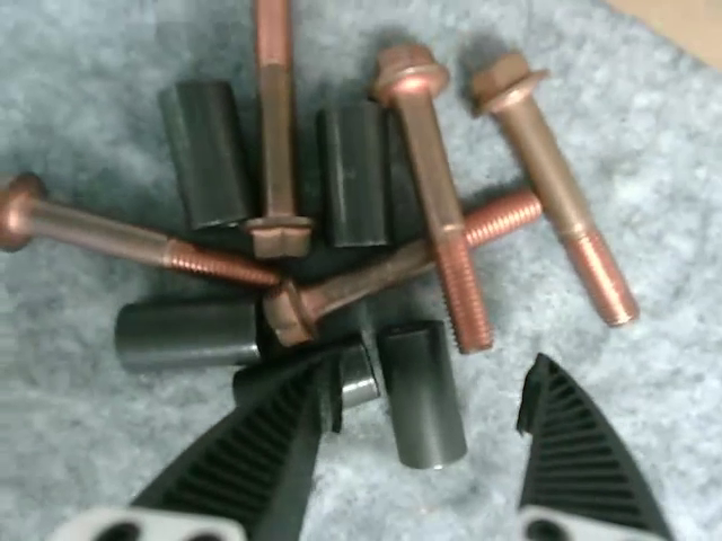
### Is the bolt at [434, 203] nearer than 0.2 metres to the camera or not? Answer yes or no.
yes

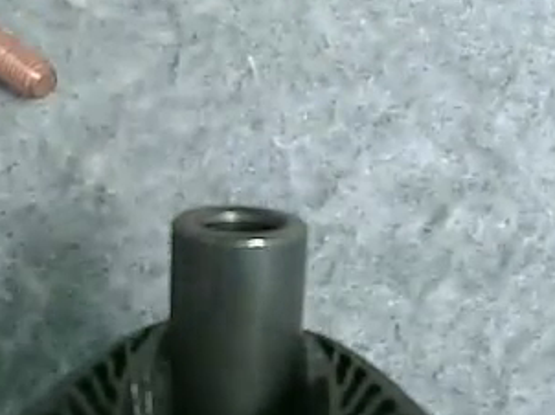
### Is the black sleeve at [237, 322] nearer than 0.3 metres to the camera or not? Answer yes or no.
yes

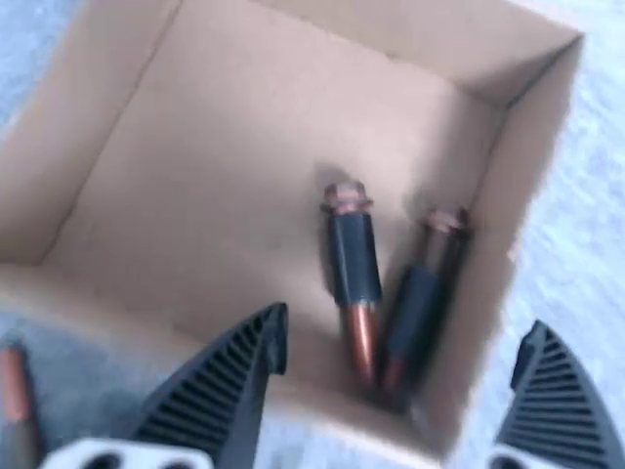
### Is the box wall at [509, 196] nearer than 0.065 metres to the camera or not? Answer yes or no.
no

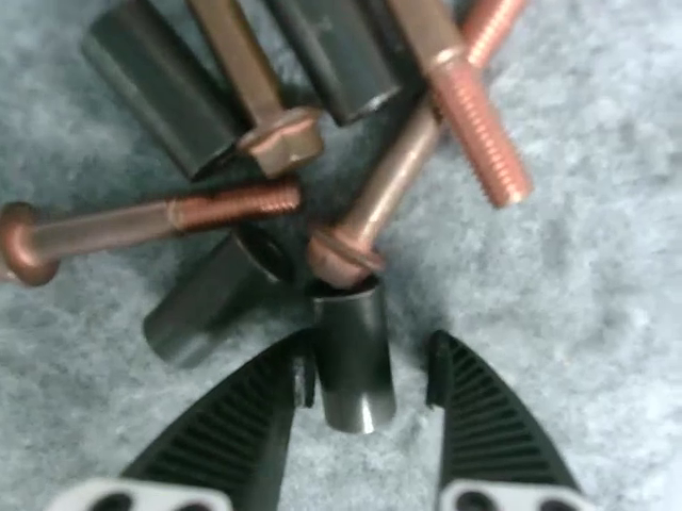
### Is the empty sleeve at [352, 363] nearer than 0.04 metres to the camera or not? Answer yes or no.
no

